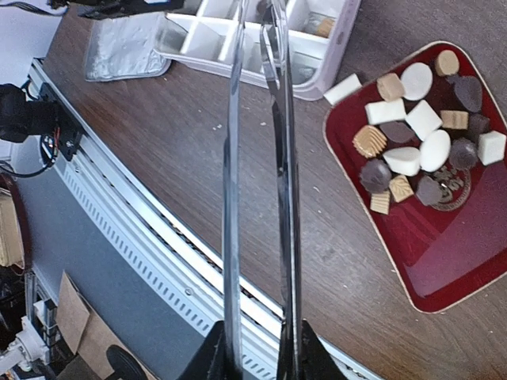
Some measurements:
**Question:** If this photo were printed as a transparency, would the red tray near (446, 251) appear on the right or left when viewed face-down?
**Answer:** left

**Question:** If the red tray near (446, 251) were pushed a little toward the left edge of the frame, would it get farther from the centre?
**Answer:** no

